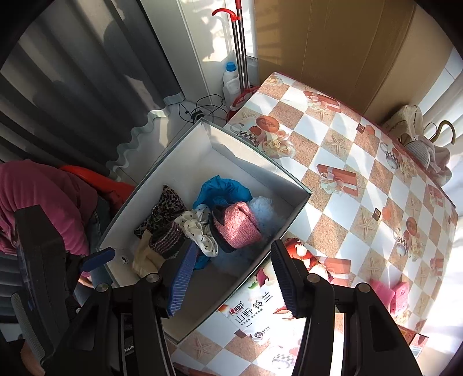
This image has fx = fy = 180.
Measure the hat at (x=235, y=222) to the white-lined storage box at (x=208, y=151), straight line.
about 0.176m
Teleop here, how wide is the hat at (x=235, y=222) so I can set the jaws?
about 0.054m
Work out how far the hat at (x=235, y=222) is from the camera's viewpoint.
about 0.231m
